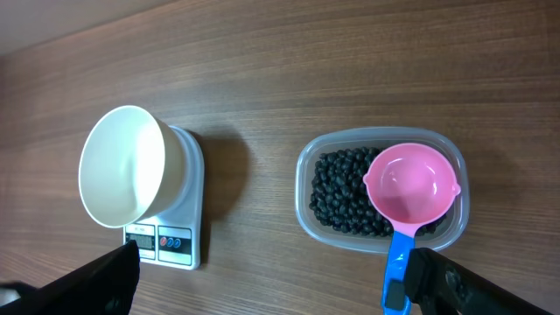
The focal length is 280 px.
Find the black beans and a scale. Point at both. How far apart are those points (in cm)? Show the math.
Black beans: pixel (337, 197), depth ≈ 30.3 cm
Scale: pixel (179, 241), depth ≈ 42.4 cm
Difference across the image ≈ 22.6 cm
Depth difference = 42.4 - 30.3 = 12.1 cm
Straight-line distance = sqrt(difference across the image^2 + depth difference^2) = sqrt(22.6^2 + 12.1^2) = 25.6 cm
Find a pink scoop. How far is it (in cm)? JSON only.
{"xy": [411, 183], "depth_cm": 26.6}
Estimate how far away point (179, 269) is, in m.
0.44
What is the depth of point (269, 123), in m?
0.41
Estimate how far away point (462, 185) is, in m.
0.25
